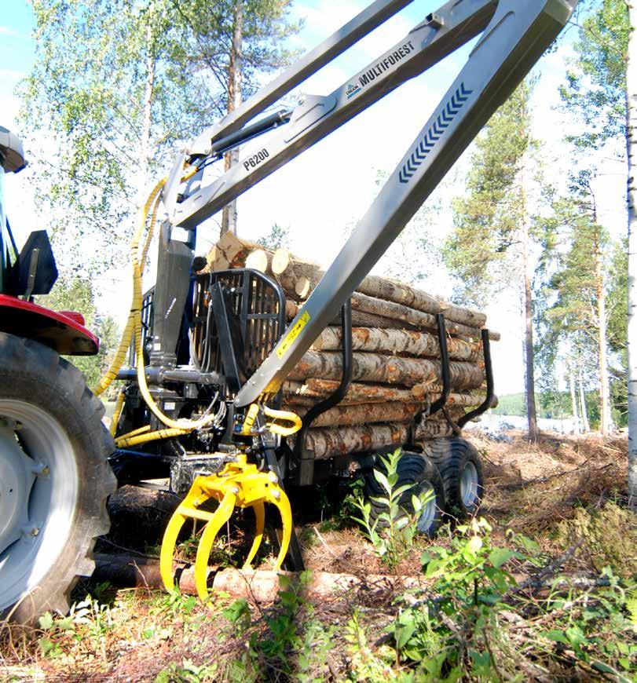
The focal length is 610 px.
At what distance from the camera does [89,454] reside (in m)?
3.41

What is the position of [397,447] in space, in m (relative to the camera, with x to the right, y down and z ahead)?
(0.90, 1.20, 6.96)

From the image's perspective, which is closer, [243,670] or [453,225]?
[243,670]

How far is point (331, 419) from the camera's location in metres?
6.03

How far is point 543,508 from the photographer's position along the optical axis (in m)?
6.55

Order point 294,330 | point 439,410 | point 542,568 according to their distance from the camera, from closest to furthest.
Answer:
point 542,568, point 294,330, point 439,410

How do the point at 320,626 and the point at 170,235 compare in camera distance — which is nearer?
the point at 320,626

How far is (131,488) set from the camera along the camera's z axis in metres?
7.16

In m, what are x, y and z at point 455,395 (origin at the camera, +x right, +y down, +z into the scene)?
(1.89, 0.74, 8.48)

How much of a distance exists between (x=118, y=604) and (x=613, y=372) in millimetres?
40060

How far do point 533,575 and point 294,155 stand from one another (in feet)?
11.5

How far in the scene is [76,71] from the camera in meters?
18.3

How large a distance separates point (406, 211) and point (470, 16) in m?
1.50

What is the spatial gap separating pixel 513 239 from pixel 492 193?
2.24 m

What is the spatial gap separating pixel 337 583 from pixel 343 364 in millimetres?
2590

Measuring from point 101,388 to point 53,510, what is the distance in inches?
50.2

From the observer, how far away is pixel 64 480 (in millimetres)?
3395

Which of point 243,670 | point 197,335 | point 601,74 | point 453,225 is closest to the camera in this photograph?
point 243,670

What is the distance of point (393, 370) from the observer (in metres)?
6.69

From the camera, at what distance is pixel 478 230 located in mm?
27672

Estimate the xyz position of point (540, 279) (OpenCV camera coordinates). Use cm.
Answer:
(1329, -373, 3662)

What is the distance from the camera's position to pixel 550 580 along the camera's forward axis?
3166 mm

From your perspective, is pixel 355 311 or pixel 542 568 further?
pixel 355 311
